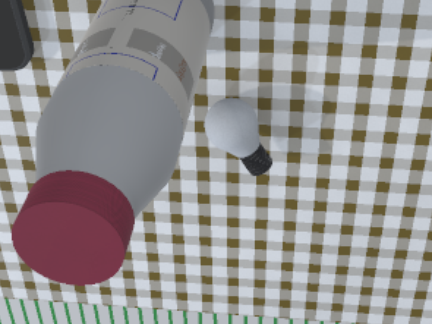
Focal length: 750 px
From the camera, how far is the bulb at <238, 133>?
about 315 millimetres

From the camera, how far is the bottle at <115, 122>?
about 213 millimetres

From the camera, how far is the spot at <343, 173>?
about 348 millimetres

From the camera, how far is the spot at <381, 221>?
about 363 millimetres

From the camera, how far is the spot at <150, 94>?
about 226 millimetres

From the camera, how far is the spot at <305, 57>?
about 314 millimetres

